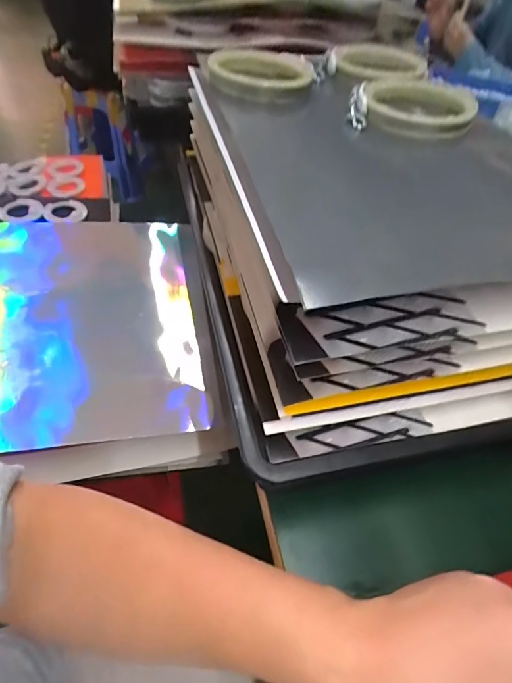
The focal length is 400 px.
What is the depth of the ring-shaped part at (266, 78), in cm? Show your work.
Edge pixels: (206, 72), (313, 78)
Actual size ~ 12.5 cm
Size in pixels = sqrt((313 - 206)**2 + (78 - 72)**2) = 107 px
Distance = focal length * actual size / size in pixels = 400 * 12.5 / 107 = 46.7 cm
